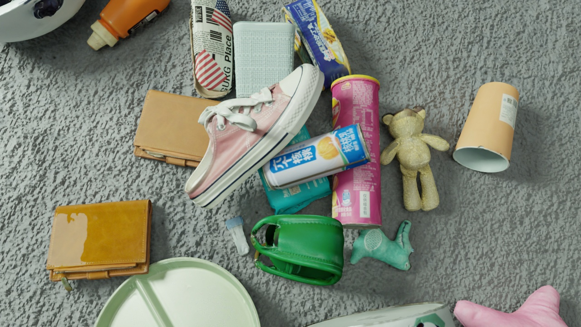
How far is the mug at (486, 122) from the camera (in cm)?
63.1
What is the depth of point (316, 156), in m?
0.52
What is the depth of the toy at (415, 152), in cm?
62.2
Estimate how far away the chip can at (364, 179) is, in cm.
59.2
